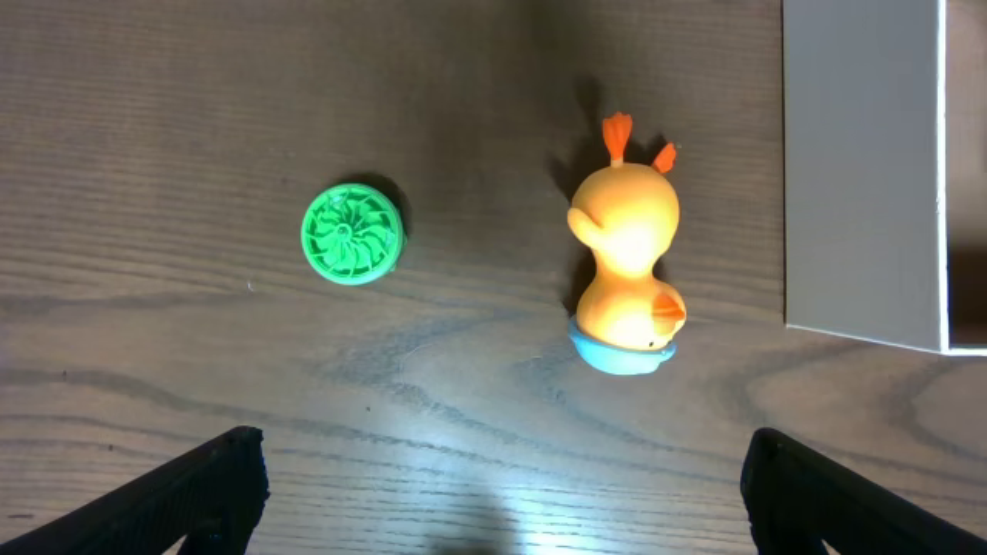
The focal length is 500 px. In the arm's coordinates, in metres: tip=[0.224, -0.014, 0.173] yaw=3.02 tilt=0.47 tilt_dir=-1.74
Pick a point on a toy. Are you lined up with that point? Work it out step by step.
Toy: pixel (625, 324)
Where the gripper would land: (487, 344)
Error right in the picture ≈ 0.064 m
Error up in the picture ≈ 0.015 m
Picture right, in the arm's axes = (cos(yaw), sin(yaw)) = (cos(3.02), sin(3.02)) = (-0.993, 0.121)
Picture up, in the arm's axes = (-sin(yaw), cos(yaw)) = (-0.121, -0.993)
Move = error right × picture right + error up × picture up = 0.064 × (-0.993, 0.121) + 0.015 × (-0.121, -0.993) = (-0.065, -0.007) m
Target = tip + move = (0.224, -0.014) + (-0.065, -0.007) = (0.159, -0.021) m
Distance to move = √((-0.065)² + (-0.007)²) = 0.065 m
Lined up (within 0.02 m)? 0.065 ≥ 0.02, so no
